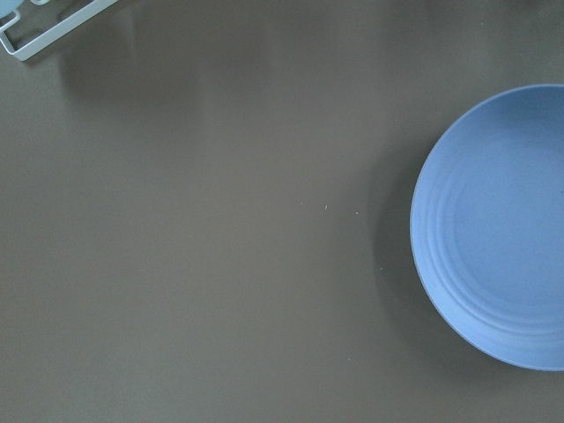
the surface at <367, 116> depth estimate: 35.4 cm
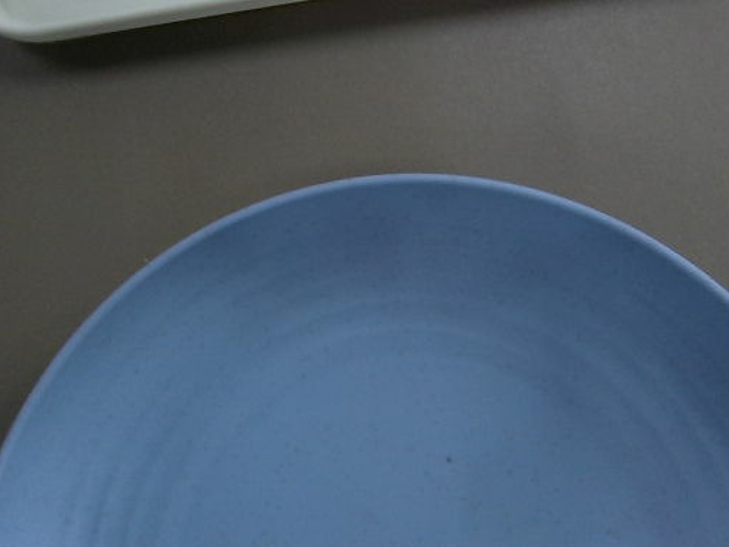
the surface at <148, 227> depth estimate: 21.3 cm
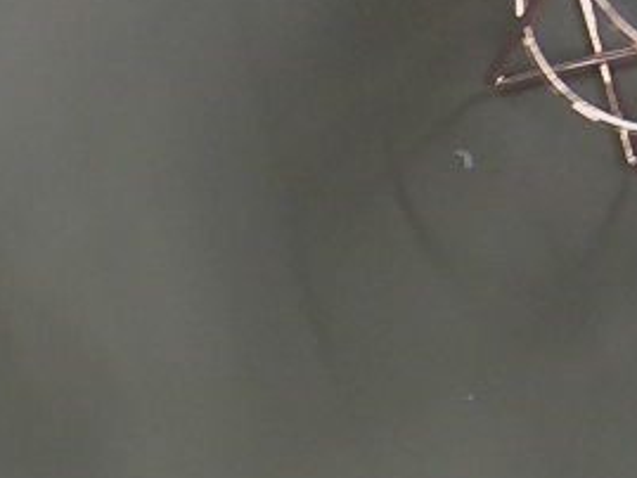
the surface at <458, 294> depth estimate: 40.3 cm
